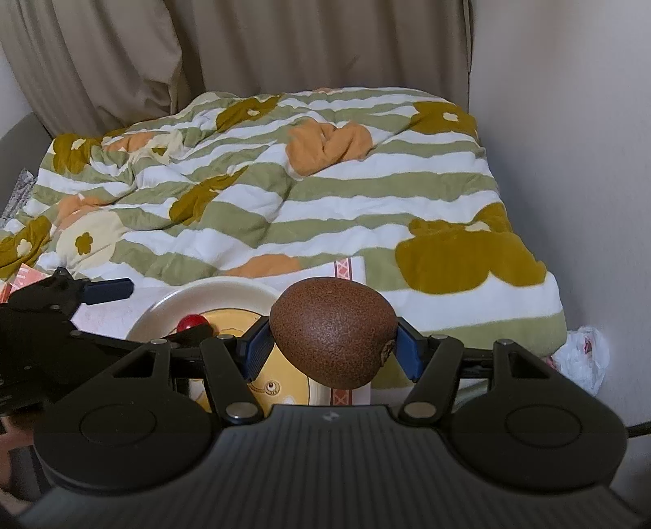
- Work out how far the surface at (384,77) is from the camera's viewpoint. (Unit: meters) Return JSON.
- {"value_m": 1.105}
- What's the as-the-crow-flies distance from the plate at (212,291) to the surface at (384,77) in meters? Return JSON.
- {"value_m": 1.176}
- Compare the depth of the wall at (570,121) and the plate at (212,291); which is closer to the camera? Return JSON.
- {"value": "plate"}
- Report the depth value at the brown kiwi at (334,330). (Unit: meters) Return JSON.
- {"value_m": 0.111}
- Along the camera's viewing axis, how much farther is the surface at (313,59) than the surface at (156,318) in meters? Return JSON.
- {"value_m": 0.794}
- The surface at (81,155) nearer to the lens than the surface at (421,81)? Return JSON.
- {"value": true}
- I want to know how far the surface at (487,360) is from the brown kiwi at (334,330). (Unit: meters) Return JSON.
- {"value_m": 0.056}
